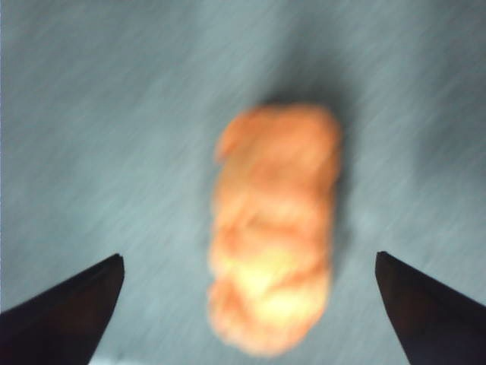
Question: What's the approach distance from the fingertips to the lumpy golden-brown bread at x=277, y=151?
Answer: About 33 mm.

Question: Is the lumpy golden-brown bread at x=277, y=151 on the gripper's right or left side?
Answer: Confirmed: right.

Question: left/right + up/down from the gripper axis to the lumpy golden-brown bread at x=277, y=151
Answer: Move 11 mm to the right and 32 mm up.

